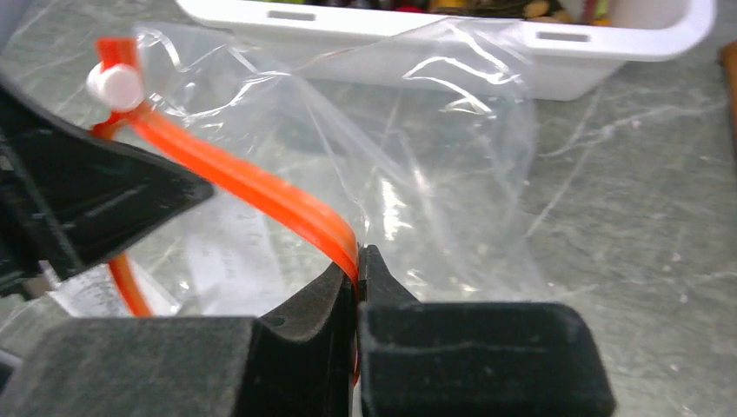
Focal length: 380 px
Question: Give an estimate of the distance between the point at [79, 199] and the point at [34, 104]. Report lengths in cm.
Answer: 4.3cm

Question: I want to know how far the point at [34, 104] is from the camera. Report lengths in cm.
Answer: 14.6cm

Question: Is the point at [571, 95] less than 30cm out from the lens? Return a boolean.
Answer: False

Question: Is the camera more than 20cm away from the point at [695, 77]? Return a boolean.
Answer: True

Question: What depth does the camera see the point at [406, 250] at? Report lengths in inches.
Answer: 15.1in

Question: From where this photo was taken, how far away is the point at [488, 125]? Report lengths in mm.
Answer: 413mm

